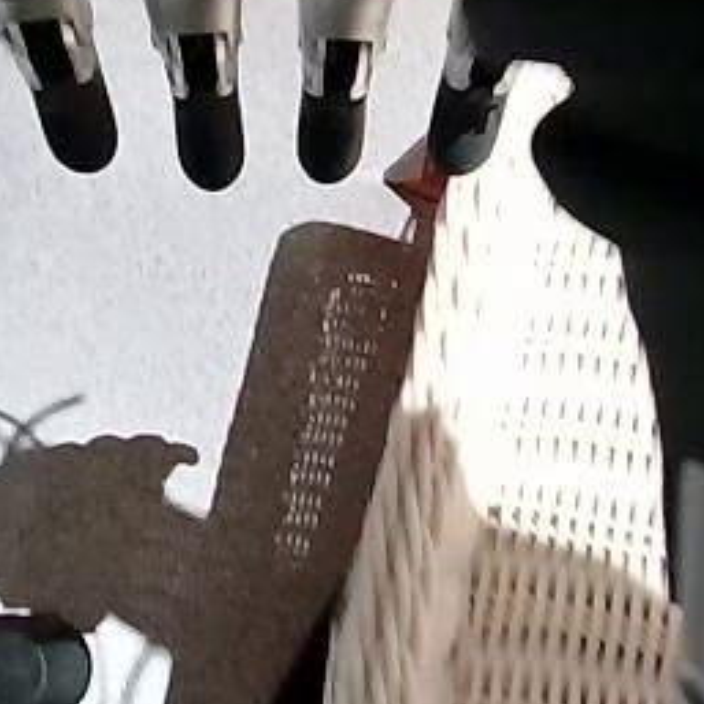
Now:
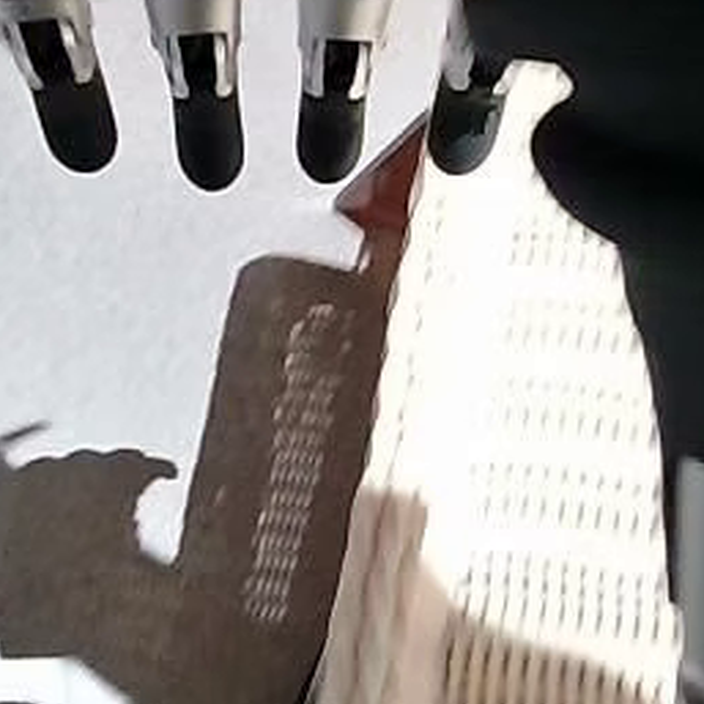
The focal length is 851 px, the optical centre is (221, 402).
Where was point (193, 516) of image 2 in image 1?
[226, 467]
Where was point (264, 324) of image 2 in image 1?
[304, 288]
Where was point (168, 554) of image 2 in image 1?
[197, 495]
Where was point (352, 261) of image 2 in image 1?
[398, 231]
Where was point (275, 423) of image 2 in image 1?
[310, 384]
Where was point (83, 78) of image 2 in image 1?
on the gripper
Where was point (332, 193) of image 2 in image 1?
[392, 161]
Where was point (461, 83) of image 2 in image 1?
on the gripper
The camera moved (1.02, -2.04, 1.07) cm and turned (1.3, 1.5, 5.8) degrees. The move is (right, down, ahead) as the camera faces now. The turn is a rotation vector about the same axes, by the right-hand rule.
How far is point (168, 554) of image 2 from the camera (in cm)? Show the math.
In image 1: (197, 495)
Lens distortion: small
Corrected for the turn = (197, 495) rotated by (-1.3, -1.5, -5.8) degrees = (185, 518)
Parallax in y = 518 - 554 = -36 px
Pixels from centre = 518 - 402 = 116 px
Depth = (focal length * move down - pixels from centre * move ahead) / parallax = (851 * (-2.04) - 116 * 1.07) / (-36) = (-1736.04 - 124.12) / (-36) = -1860.16 / (-36) = 51.7 cm
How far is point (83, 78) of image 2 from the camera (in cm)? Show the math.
In image 1: it moves with the camera, so can't triangulate
Estimated depth ≈ 14.9 cm
